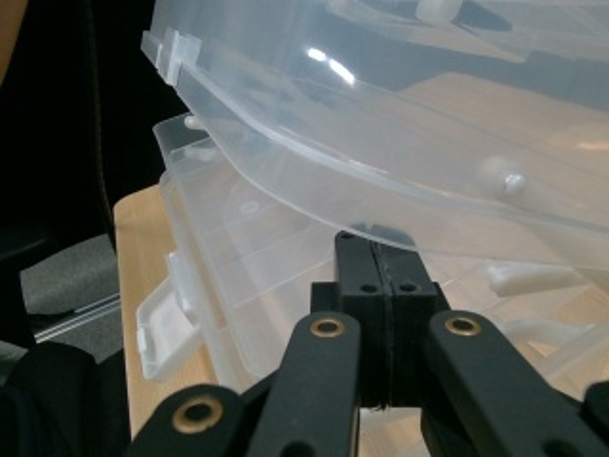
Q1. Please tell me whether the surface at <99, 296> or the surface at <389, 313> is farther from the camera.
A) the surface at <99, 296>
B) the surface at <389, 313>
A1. A)

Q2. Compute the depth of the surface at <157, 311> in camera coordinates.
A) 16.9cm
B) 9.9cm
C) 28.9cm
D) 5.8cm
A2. C)

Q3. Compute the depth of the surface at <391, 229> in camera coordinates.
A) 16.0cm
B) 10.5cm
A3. B)

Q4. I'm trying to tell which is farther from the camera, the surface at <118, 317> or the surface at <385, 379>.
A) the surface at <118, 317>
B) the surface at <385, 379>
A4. A)

